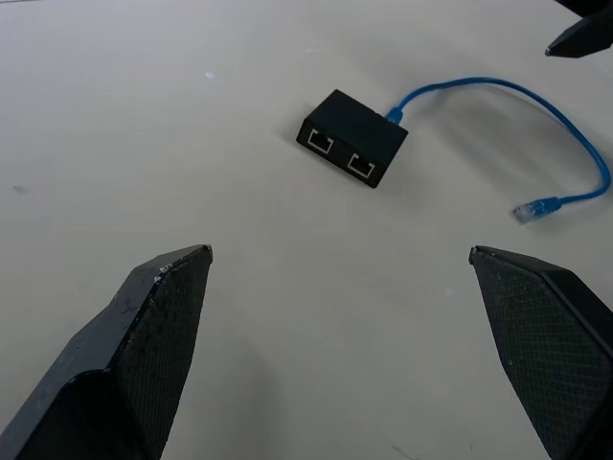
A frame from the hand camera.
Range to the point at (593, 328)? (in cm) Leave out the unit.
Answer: 6.1
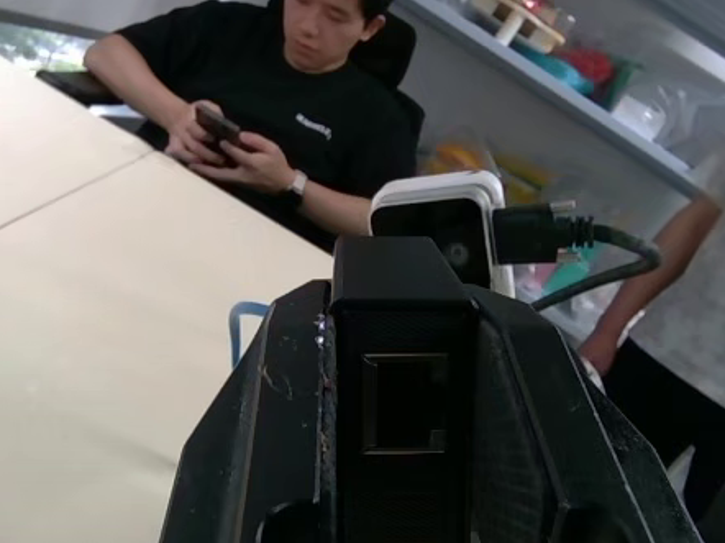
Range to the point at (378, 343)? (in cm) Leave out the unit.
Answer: 8.3
